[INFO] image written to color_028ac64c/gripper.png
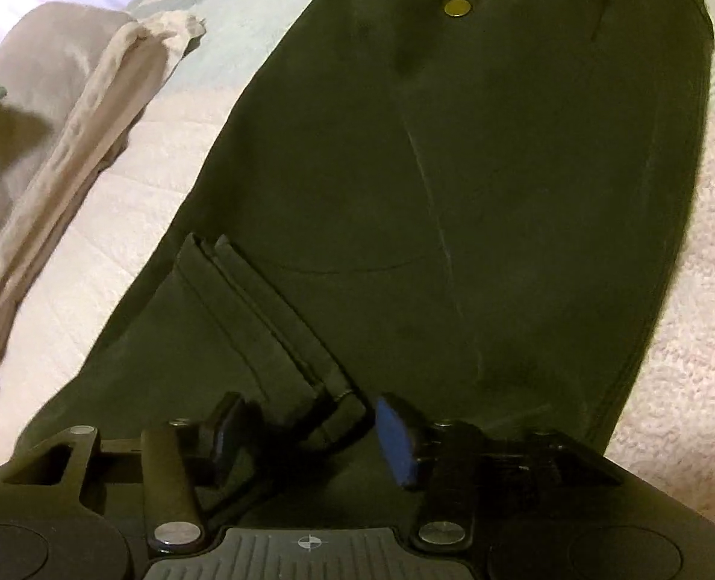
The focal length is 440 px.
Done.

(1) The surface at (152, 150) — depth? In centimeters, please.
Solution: 39.2 cm.
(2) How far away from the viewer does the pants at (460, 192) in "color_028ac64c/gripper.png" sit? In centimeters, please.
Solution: 17.2 cm.
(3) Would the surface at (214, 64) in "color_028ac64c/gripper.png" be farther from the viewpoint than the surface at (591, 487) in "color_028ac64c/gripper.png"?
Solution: Yes.
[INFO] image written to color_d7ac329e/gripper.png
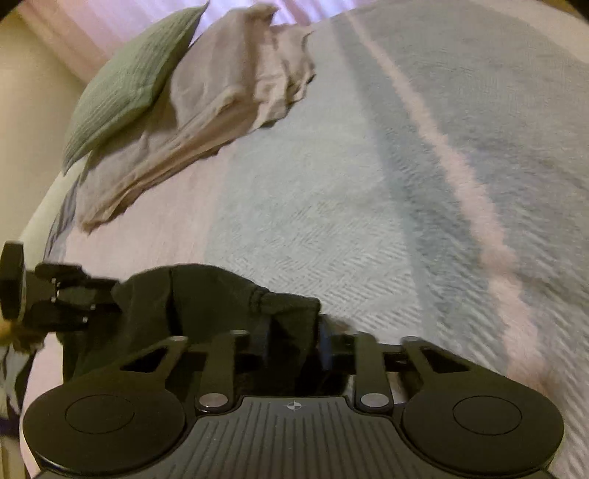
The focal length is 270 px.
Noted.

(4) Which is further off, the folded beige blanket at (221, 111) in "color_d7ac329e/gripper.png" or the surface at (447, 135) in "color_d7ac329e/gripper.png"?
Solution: The folded beige blanket at (221, 111) in "color_d7ac329e/gripper.png".
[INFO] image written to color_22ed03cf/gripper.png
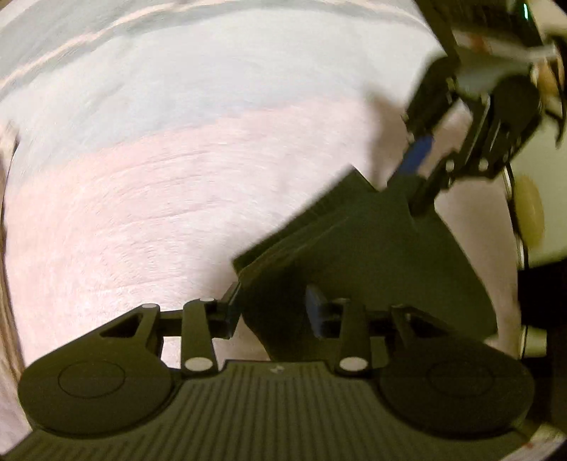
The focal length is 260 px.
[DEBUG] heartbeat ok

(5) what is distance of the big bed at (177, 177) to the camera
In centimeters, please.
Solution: 27.9 cm.
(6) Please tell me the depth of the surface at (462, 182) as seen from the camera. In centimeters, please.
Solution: 33.2 cm.
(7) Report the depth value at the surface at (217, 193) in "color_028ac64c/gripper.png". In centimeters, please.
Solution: 23.3 cm.
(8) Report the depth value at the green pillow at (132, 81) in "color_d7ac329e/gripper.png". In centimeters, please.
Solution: 39.1 cm.
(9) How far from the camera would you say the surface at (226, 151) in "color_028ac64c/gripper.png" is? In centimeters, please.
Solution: 23.5 cm.
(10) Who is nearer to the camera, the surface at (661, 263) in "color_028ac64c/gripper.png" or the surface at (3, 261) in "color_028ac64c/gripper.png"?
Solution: The surface at (661, 263) in "color_028ac64c/gripper.png".
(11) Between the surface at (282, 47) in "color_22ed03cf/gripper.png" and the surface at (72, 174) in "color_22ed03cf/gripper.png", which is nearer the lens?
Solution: The surface at (72, 174) in "color_22ed03cf/gripper.png".
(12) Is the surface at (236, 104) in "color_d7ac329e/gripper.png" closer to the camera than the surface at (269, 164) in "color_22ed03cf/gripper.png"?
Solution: No.
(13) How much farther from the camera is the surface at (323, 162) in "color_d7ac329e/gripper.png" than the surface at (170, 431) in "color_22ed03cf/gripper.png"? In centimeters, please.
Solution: 26.2 cm.
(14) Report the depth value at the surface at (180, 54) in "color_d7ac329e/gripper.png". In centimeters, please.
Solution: 46.6 cm.
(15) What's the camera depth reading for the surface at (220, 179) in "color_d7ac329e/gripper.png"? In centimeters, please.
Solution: 40.6 cm.
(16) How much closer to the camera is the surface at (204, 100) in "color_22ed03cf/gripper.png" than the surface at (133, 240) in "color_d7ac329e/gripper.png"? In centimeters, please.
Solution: 18.1 cm.
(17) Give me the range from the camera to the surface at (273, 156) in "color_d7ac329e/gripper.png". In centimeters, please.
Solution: 35.9 cm.
